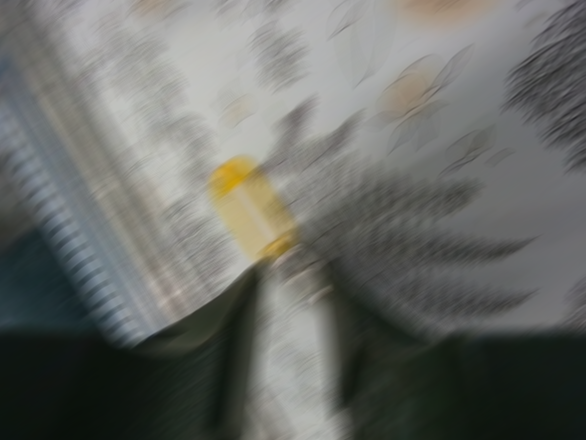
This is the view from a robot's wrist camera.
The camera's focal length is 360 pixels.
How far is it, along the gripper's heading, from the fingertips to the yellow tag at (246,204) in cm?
2.8cm

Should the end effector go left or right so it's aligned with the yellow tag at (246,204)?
left

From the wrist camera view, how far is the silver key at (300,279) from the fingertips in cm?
1.3cm

